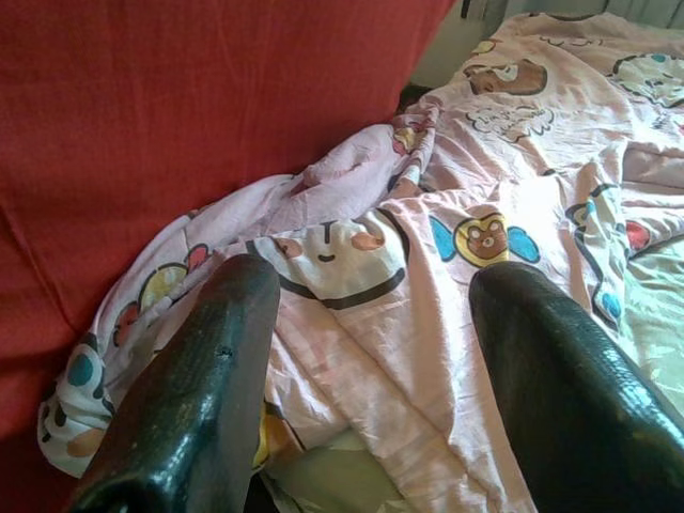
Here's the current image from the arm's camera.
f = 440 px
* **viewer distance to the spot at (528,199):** 53.6 cm
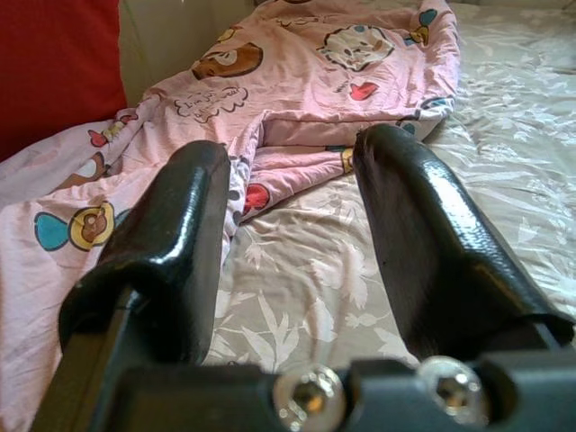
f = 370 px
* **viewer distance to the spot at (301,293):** 45.7 cm
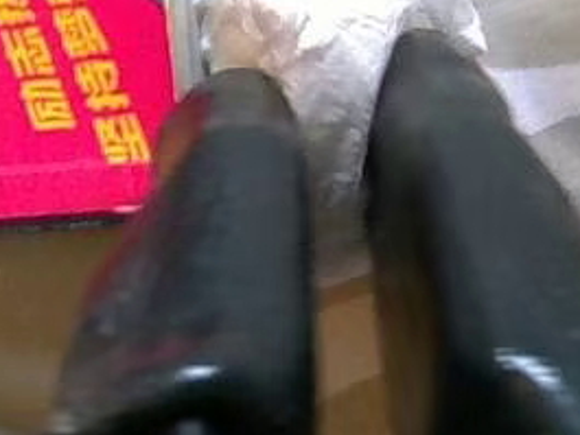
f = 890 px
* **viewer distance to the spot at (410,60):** 10.9 cm
